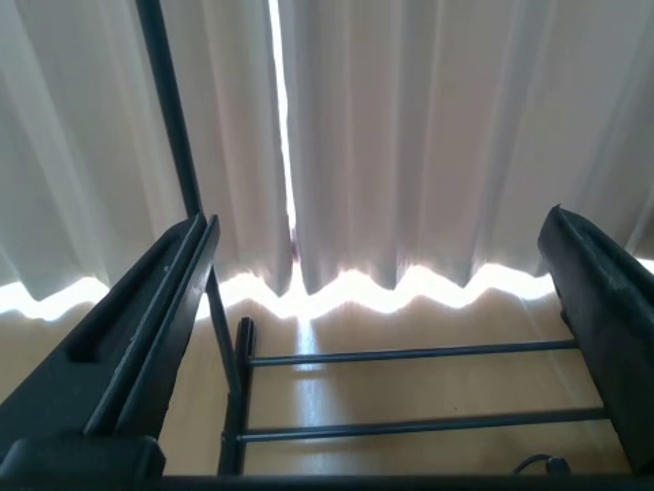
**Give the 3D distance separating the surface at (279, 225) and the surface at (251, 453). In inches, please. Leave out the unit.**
16.8

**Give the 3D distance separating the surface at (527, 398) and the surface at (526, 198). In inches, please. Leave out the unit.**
15.5

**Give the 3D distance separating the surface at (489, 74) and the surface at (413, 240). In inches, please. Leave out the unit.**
14.0

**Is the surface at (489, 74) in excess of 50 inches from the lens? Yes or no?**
No

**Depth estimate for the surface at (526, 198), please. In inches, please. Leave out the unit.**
34.4

